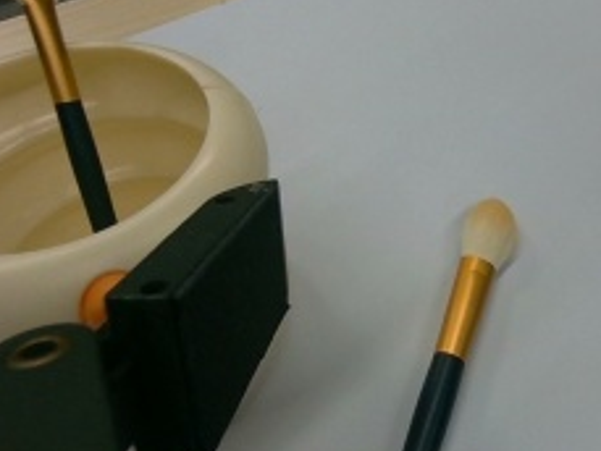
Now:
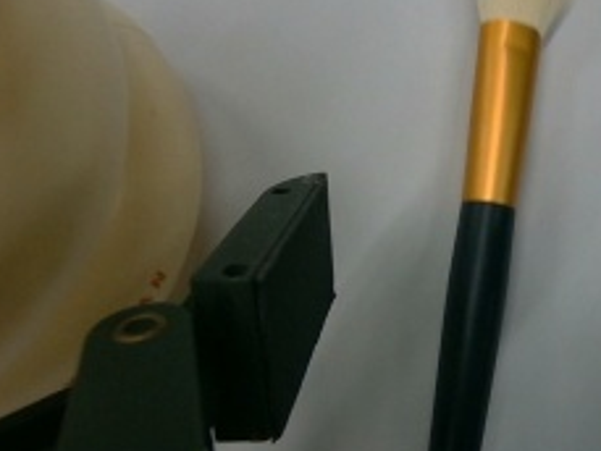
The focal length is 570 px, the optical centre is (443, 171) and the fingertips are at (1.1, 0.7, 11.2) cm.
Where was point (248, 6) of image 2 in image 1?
[325, 224]
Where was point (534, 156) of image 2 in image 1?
[482, 337]
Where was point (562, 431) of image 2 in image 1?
out of view
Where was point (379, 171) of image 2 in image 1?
[384, 331]
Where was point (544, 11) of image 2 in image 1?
[499, 256]
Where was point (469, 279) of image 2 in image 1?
[431, 398]
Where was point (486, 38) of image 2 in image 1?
[463, 265]
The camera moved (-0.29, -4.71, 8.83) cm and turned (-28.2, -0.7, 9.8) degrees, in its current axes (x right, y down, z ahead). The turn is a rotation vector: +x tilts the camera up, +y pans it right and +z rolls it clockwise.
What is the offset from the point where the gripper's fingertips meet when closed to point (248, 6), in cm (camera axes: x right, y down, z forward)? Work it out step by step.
Match in image 1: (325, 224)
Lens distortion: small
With the camera's turn undone = (325, 224) rotated by (28.2, 0.7, -9.8) degrees = (310, -47)
Disparity in x = 310 - 248 = 62 px
Pixels from centre = 310 - 443 = -133 px
Depth = (focal length × move right - pixels from centre × move ahead) / disparity = (570 × (-0.29) - (-133) × 8.83) / 62 = (-165.3 - (-1174.39)) / 62 = 1009.09 / 62 = 16.3 cm
Right of the camera = (x - centre x) × depth / focal length = (248 - 443) × 16.3 / 570 = -5.6 cm
Down from the camera = (y - centre y) × depth / focal length = (6 - 171) × 16.3 / 570 = -4.7 cm
Offset = (right, down, depth) - fingertips = (-5.6, -4.7, 16.3) - (1.1, 0.7, 11.2) = (-6.7, -5.4, 5.1) cm
Between the fingers? no
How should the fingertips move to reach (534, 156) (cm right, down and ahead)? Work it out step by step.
Match in image 1: (482, 337)
Lens distortion: small
With the camera's turn undone = (482, 337) rotated by (28.2, 0.7, -9.8) degrees = (492, 42)
Disparity in y = 42 - 156 = -114 px
Pixels from centre = 42 - 171 = -129 px
Depth = (focal length × move down - pixels from centre × move ahead) / disparity = (570 × (-4.71) - (-129) × 8.83) / (-114) = (-2684.7 - (-1139.07)) / (-114) = -1545.63 / (-114) = 13.6 cm
Right of the camera = (x - centre x) × depth / focal length = (534 - 443) × 13.6 / 570 = 2.2 cm
Down from the camera = (y - centre y) × depth / focal length = (156 - 171) × 13.6 / 570 = -0.4 cm
Offset = (right, down, depth) - fingertips = (2.2, -0.4, 13.6) - (1.1, 0.7, 11.2) = (1.1, -1.1, 2.4) cm
Between the fingers? no
